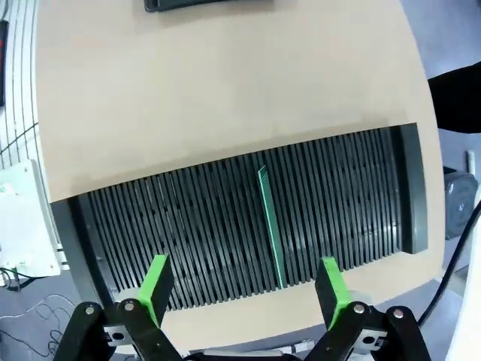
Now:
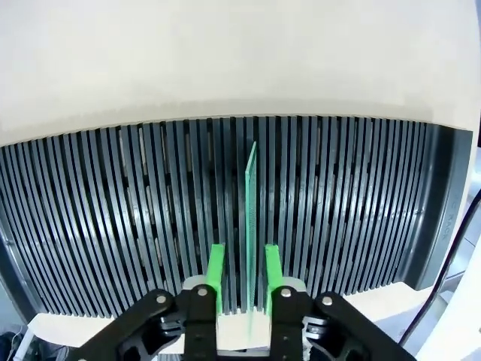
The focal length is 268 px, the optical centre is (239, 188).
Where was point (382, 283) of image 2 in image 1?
[383, 255]
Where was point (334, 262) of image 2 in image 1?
[338, 244]
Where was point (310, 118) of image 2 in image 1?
[295, 145]
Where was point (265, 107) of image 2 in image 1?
[264, 143]
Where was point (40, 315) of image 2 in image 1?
hidden
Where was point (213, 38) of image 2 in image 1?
[225, 108]
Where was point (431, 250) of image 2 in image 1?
[412, 220]
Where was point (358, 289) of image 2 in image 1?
[365, 262]
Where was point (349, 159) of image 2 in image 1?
[327, 166]
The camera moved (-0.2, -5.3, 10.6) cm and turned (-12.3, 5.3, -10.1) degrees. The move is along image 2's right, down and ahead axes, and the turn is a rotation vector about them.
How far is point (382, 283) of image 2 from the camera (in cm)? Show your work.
In image 1: (383, 255)
Lens distortion: too large to triangulate
Depth by eye ≈ 25.9 cm
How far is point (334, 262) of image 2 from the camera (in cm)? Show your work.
In image 1: (338, 244)
Lens distortion: too large to triangulate
Depth by eye ≈ 23.2 cm
